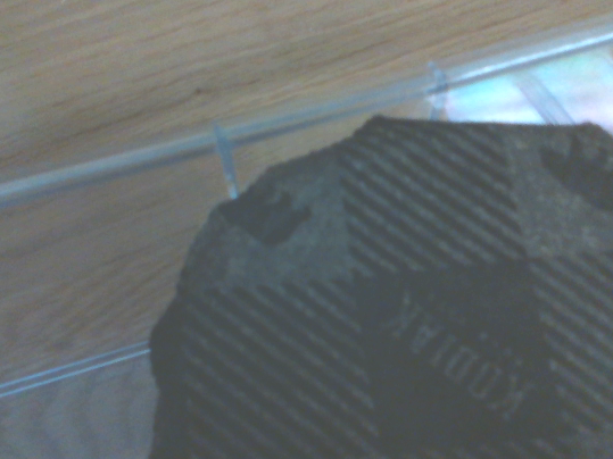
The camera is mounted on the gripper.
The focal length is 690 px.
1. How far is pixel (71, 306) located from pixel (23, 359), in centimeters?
1.7 cm
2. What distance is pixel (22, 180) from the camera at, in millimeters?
191 mm
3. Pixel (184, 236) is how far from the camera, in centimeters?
18.8 cm
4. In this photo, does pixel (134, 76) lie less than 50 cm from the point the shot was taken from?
yes
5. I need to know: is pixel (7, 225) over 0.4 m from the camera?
no
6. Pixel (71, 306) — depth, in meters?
0.181 m
